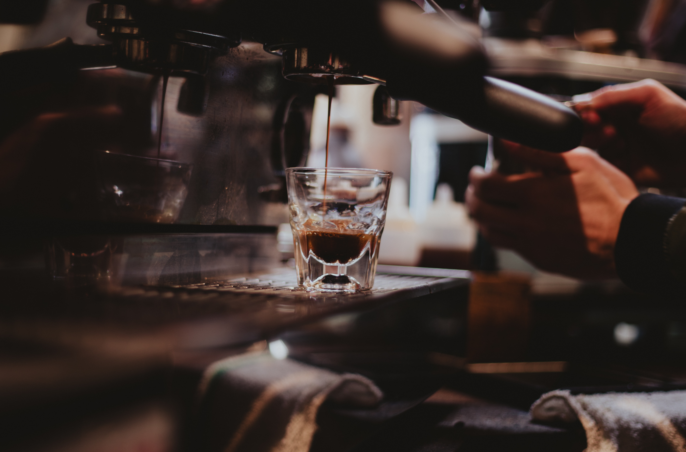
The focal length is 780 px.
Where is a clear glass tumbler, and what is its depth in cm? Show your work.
Pixel: (337, 226)
Edge pixels: (335, 290), (338, 168)
Size in pixels = sqrt((338 - 335)^2 + (290 - 168)^2) = 122 px
Real size ≈ 8.5 cm
Depth = focal length * real size / size in pixels = 780 * 8.5 / 122 = 54.3 cm
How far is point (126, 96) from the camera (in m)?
0.531
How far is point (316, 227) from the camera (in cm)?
53.9
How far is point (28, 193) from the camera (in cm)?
49.3
